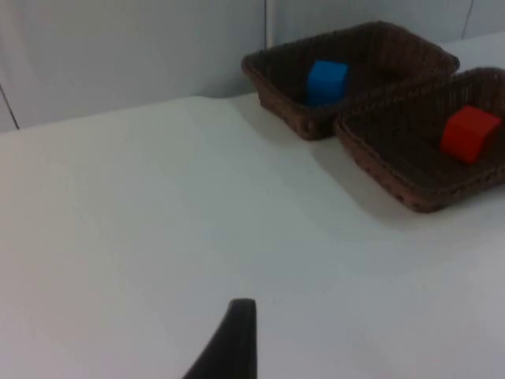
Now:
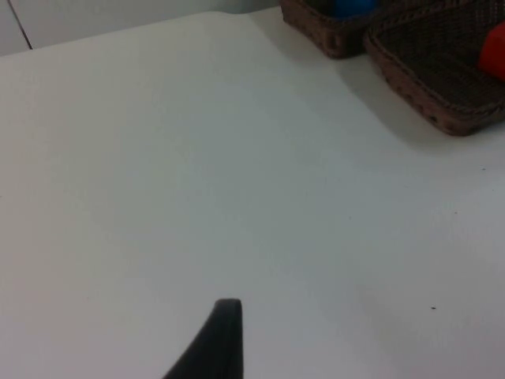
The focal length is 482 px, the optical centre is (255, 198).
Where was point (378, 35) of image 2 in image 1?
[347, 121]
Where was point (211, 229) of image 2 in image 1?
[189, 304]
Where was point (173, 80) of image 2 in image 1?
[156, 158]
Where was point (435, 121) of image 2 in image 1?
[402, 199]
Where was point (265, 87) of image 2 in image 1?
[243, 166]
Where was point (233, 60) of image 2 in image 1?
[213, 140]
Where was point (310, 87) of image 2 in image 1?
[285, 166]
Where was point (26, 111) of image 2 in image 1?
[10, 188]
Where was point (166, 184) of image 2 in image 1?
[145, 259]
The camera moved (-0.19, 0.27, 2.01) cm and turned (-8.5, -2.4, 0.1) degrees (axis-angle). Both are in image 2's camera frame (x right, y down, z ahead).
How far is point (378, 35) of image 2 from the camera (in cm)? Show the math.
Same point in image 1: (347, 121)
Lens distortion: small
Without the rotation = (347, 121) rotated by (8.5, 2.4, -0.1) degrees = (372, 44)
Parallax in y = 44 - 35 = 9 px, too small to triangulate
Depth ≈ 58.5 cm
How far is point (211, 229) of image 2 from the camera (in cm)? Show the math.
Same point in image 1: (189, 304)
Lens distortion: small
Without the rotation = (189, 304) rotated by (8.5, 2.4, -0.1) degrees = (211, 231)
Parallax in y = 231 - 229 = 2 px, too small to triangulate
Depth ≈ 48.9 cm
